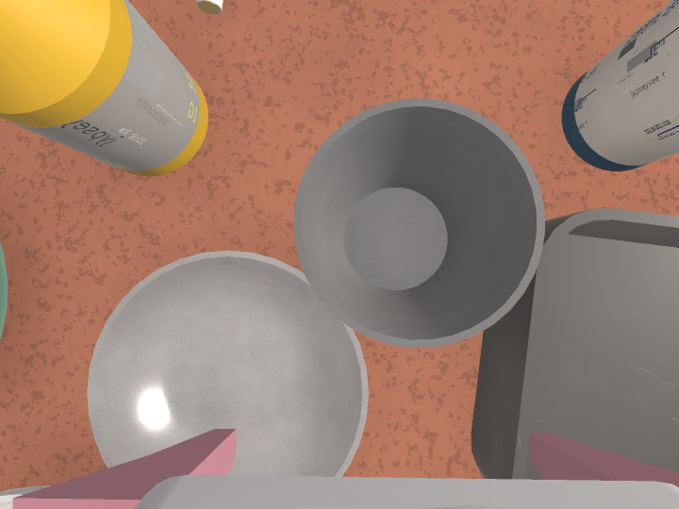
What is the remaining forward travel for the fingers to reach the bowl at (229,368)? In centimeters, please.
10.5cm.
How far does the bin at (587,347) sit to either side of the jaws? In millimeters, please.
Right by 122mm.
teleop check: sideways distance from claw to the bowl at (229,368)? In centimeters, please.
Left by 7.7cm.
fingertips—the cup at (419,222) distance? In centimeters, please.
13.6cm.
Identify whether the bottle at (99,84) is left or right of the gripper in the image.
Left.
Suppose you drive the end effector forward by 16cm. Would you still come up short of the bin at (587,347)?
Nope.
